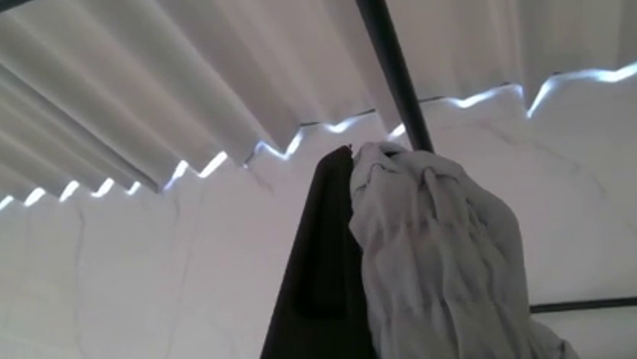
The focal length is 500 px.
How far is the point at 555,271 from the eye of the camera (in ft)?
3.922

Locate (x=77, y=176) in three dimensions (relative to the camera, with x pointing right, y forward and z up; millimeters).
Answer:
(-946, 1929, 11)

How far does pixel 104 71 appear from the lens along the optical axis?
1.391 m

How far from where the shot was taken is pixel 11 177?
6.492 ft

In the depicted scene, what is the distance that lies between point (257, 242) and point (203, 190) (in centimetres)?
32.8

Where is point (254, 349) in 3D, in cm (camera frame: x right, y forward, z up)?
(-17.4, 135.0, -46.4)

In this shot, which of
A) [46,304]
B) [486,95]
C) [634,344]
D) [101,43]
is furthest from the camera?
[46,304]

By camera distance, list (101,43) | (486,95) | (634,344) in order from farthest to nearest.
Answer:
(486,95), (101,43), (634,344)

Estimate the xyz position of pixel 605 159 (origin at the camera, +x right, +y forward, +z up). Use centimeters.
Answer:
(74.5, 128.0, 5.1)

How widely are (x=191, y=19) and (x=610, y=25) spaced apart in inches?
41.99

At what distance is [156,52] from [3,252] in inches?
49.68

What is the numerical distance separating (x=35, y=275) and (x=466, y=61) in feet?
5.629

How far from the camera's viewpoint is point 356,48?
1316mm

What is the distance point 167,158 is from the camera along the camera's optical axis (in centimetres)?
177.6

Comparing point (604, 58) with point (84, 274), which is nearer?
point (604, 58)

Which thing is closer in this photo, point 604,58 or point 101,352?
point 604,58

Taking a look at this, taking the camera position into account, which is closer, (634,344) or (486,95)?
(634,344)

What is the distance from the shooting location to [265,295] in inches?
56.87

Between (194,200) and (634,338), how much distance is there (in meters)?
1.340

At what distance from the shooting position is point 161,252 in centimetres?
169.2

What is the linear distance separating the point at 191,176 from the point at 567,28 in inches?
50.77

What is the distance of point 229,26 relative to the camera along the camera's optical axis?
133.2 cm

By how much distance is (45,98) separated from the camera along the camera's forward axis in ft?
4.731
